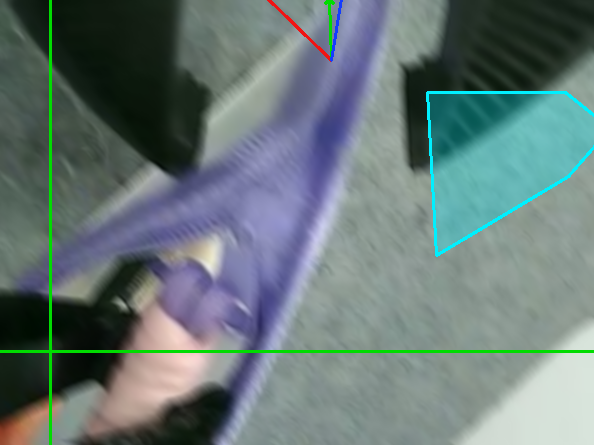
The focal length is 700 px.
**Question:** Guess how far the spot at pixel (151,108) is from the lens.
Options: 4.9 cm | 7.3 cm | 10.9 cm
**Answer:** 10.9 cm

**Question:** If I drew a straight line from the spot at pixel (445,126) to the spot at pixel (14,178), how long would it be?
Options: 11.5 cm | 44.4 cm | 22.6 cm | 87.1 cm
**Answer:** 22.6 cm

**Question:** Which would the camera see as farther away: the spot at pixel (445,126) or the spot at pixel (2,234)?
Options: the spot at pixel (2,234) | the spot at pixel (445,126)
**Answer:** the spot at pixel (2,234)

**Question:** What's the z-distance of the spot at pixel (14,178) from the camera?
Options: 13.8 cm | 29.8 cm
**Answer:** 29.8 cm

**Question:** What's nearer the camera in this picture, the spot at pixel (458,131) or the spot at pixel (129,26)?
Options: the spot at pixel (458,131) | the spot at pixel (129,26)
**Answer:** the spot at pixel (129,26)

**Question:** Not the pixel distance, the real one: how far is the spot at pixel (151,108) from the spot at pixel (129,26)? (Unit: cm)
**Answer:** 1.9 cm

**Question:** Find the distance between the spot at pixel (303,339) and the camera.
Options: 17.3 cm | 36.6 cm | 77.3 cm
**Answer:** 36.6 cm

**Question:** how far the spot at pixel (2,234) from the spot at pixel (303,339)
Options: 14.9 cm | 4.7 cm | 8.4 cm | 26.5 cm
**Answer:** 14.9 cm

